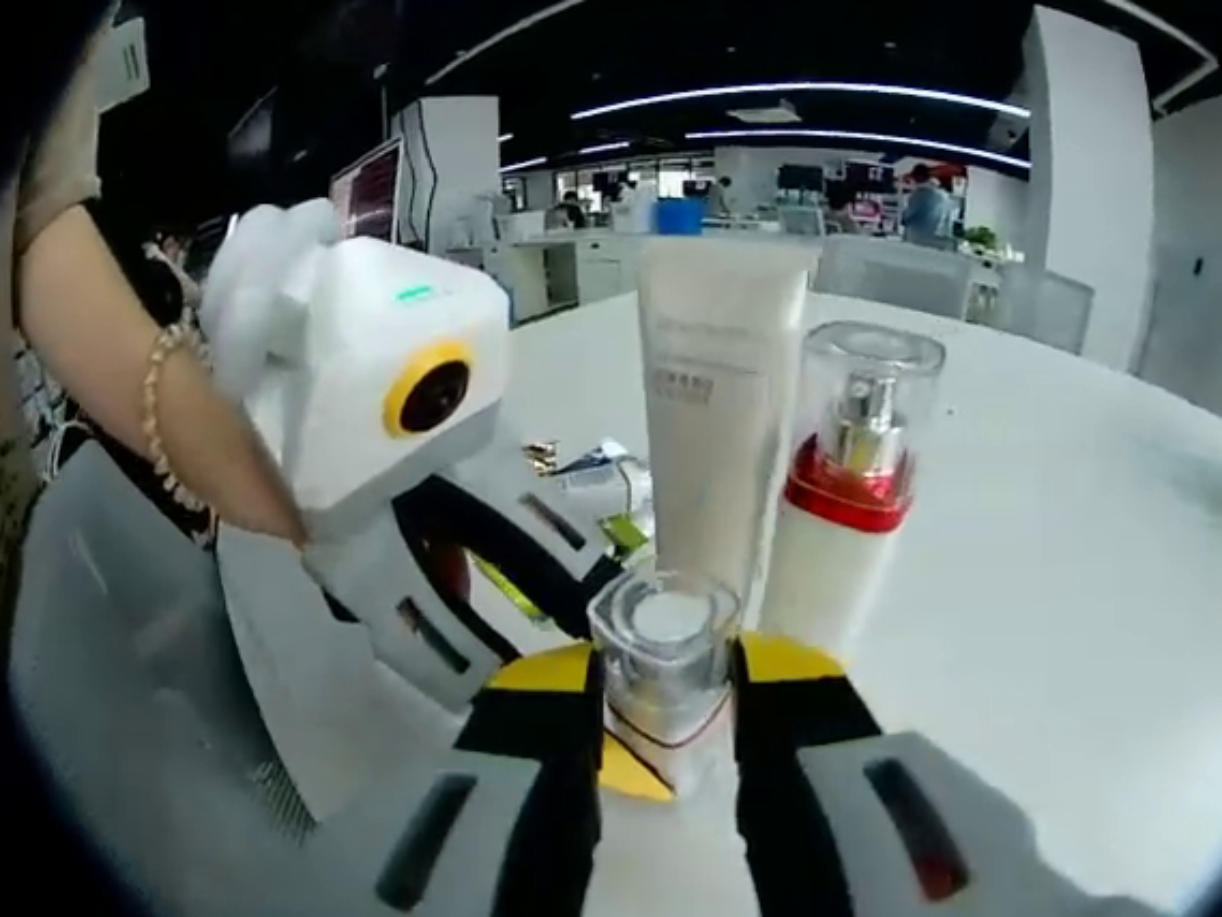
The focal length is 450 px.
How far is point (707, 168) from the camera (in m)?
4.86
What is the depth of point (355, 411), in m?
0.08
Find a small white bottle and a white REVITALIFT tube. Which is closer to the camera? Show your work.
Small white bottle: at (870, 376), depth ~ 10.7 cm
White REVITALIFT tube: at (722, 301), depth ~ 12.9 cm
Compare the depths: 10.7 < 12.9
Answer: small white bottle
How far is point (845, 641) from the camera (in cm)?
13.8
